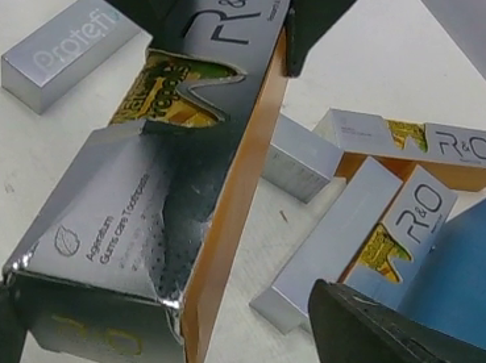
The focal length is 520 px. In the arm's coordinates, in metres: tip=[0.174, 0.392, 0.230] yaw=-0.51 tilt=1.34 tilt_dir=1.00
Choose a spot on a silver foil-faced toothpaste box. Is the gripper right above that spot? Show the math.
Silver foil-faced toothpaste box: pixel (117, 270)
Spot straight below the gripper: (159, 286)
Error right in the picture ≈ -0.016 m
Error up in the picture ≈ -0.007 m (measured in the arm's xy plane; from this camera angle, the point appears above the landing spot)
Picture right, in the arm's axes = (cos(yaw), sin(yaw)) = (cos(-0.51), sin(-0.51)) = (0.873, -0.488)
Picture up, in the arm's axes = (-sin(yaw), cos(yaw)) = (0.488, 0.873)
Move = error right · picture right + error up · picture up = -0.016 · (0.873, -0.488) + (-0.007) · (0.488, 0.873) = (-0.017, 0.002) m
New position = tip + move = (0.174, 0.392) + (-0.017, 0.002) = (0.157, 0.394) m
Distance to move = √((-0.017)² + 0.002²) = 0.017 m
Lined up (within 0.02 m)? 0.017 < 0.02, so yes
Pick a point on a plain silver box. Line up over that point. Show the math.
Plain silver box: pixel (325, 253)
Spot straight below the gripper: (159, 286)
Error right in the picture ≈ 0.175 m
Error up in the picture ≈ 0.106 m
Picture right, in the arm's axes = (cos(yaw), sin(yaw)) = (cos(-0.51), sin(-0.51)) = (0.873, -0.488)
Picture up, in the arm's axes = (-sin(yaw), cos(yaw)) = (0.488, 0.873)
Move = error right · picture right + error up · picture up = 0.175 · (0.873, -0.488) + 0.106 · (0.488, 0.873) = (0.205, 0.007) m
New position = tip + move = (0.174, 0.392) + (0.205, 0.007) = (0.379, 0.399) m
Distance to move = √(0.205² + 0.007²) = 0.205 m
Already lined up (within 0.02 m)? 0.205 ≥ 0.02, so no
